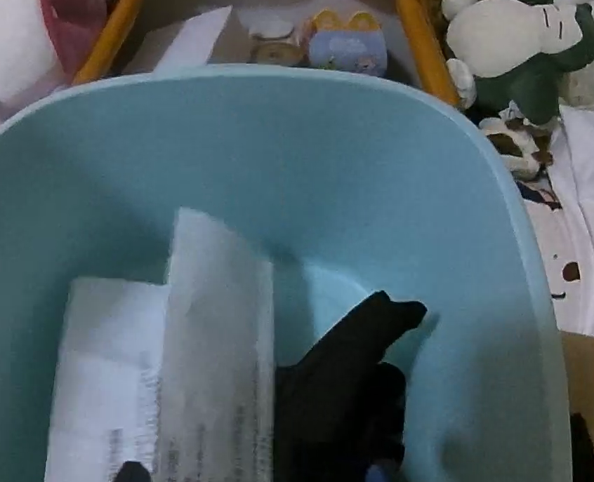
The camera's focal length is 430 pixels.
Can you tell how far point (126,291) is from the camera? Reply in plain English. 22.4cm, roughly.
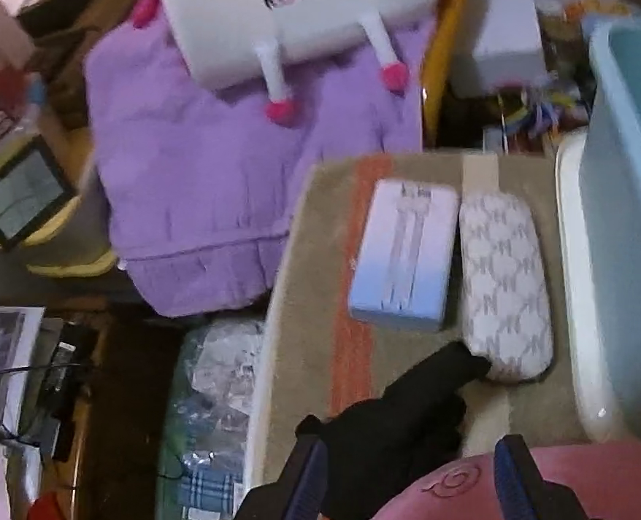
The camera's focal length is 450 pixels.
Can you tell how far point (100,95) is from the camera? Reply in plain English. 69.9cm, roughly.
